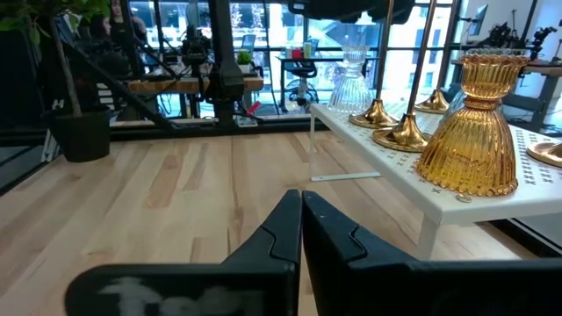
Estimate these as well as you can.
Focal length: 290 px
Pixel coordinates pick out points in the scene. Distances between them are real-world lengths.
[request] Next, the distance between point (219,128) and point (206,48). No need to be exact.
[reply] 21 centimetres.
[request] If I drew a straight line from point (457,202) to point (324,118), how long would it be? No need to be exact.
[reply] 24 centimetres.
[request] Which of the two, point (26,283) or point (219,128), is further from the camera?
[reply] Point (219,128).
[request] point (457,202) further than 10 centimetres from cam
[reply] Yep.
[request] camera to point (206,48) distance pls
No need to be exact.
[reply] 72 centimetres.
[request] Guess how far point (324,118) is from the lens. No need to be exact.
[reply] 40 centimetres.
